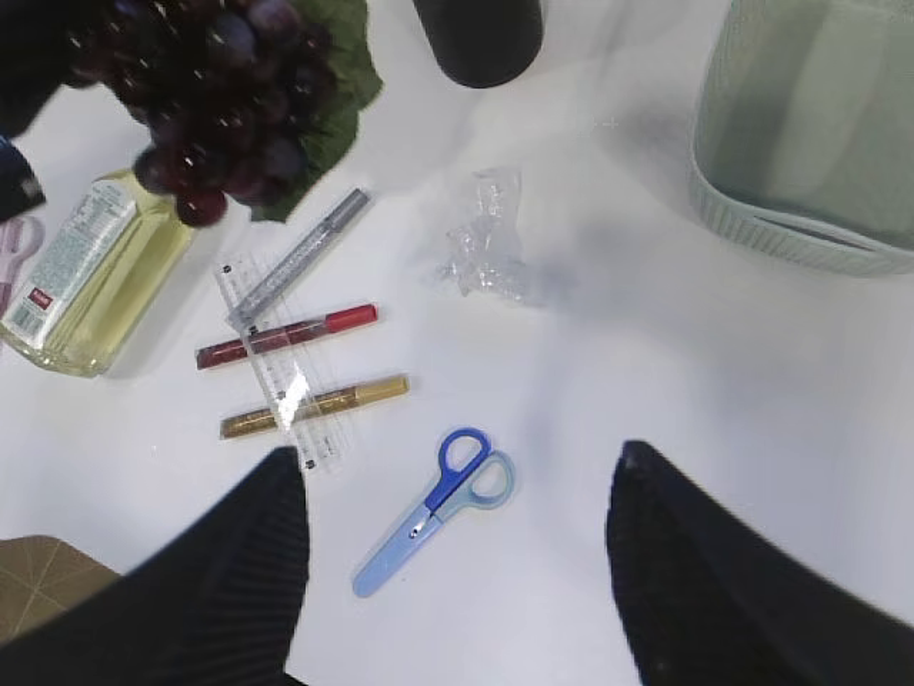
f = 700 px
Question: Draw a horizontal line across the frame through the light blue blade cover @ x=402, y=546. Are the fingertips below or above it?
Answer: above

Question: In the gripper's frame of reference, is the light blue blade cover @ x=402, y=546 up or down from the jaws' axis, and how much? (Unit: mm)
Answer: 237 mm down

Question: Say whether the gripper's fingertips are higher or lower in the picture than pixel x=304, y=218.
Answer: lower

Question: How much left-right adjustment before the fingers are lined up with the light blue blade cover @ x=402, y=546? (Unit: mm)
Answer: 28 mm to the left

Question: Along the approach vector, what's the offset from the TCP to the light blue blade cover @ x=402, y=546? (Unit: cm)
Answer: 23.9 cm

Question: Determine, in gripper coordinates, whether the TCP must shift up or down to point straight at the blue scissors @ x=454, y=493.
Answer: down

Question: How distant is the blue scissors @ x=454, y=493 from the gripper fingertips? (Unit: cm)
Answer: 32.6 cm

